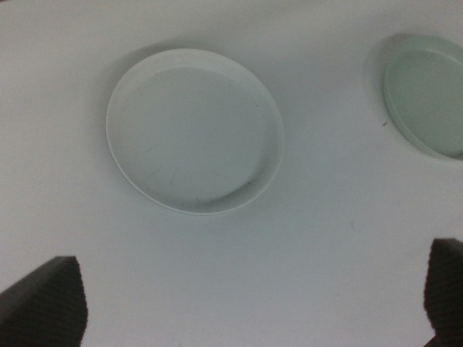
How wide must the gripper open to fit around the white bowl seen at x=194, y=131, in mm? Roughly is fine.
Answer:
189 millimetres
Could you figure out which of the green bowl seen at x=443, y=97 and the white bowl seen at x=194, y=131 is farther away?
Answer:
the green bowl
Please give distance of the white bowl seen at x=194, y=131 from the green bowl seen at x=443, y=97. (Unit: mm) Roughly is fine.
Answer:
354 millimetres
